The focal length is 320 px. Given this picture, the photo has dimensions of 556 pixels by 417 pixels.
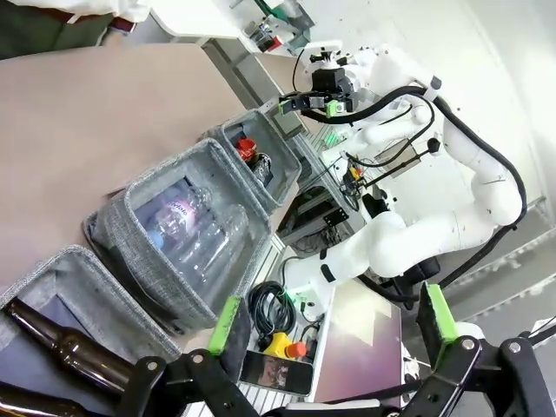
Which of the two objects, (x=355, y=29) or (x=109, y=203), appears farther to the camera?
(x=355, y=29)

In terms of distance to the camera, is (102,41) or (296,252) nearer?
(102,41)

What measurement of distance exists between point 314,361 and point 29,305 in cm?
75.4

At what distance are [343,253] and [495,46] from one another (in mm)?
3017

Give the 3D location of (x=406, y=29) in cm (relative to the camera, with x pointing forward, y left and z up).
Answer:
(255.5, -126.1, 181.7)

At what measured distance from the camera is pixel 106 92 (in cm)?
50.7

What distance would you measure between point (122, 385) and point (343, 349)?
2.529 feet

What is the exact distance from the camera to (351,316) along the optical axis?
104.5 cm

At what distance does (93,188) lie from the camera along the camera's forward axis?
1.366 feet

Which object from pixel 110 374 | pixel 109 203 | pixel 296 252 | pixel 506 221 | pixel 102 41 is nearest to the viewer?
pixel 110 374

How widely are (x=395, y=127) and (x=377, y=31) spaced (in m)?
1.60

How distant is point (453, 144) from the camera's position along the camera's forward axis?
24.60 inches

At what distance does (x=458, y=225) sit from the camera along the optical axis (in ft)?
2.34

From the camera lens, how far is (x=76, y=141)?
41.6 centimetres

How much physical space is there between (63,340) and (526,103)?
12.351 ft

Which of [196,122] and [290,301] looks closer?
[196,122]

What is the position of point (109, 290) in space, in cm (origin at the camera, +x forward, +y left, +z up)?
(31.0, 18.8, -8.6)

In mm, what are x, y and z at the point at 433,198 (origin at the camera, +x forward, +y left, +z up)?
(3257, -1745, 167)

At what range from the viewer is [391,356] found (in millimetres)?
1003

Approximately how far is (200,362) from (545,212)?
13.263ft

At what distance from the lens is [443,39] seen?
2.47 m

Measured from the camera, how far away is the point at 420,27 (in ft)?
8.19

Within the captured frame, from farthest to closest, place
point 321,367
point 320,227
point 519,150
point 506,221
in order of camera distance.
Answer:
point 519,150 → point 320,227 → point 321,367 → point 506,221
